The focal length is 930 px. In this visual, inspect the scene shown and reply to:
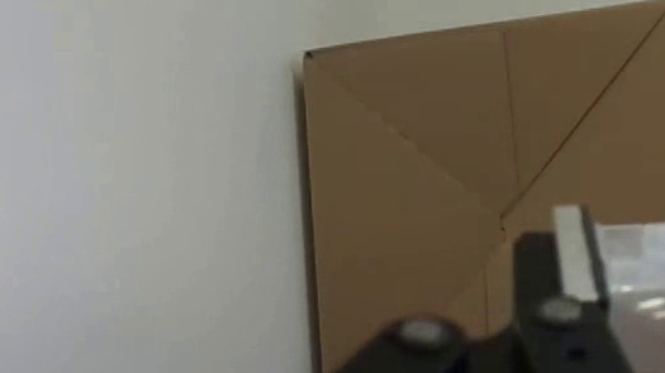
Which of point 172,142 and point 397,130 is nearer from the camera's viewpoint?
point 172,142

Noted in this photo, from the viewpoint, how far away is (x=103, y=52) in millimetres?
836

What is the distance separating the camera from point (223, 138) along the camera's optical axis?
1028 mm

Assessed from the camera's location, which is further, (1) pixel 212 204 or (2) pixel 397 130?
(2) pixel 397 130

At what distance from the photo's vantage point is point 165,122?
92.4 cm

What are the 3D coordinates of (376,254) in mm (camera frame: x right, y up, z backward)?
(65, -97, -1326)

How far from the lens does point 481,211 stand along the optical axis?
128.5 cm

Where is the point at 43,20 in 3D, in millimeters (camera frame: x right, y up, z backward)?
(-220, 129, -762)

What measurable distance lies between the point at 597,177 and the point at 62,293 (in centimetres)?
73.7

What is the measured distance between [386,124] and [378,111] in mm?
22

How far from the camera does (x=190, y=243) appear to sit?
970 mm

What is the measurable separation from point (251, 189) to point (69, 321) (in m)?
0.33

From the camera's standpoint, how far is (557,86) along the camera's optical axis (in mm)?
1259

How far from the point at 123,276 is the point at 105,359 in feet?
0.24

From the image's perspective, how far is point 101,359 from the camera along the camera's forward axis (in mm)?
839

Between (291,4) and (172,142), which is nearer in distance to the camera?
(172,142)

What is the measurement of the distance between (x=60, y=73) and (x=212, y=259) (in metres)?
0.29

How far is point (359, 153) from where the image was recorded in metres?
1.33

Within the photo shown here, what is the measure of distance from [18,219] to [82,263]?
3.44 inches

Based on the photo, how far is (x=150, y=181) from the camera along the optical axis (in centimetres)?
90.4

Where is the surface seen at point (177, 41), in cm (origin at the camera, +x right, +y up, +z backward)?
(-14.9, 14.4, -94.6)
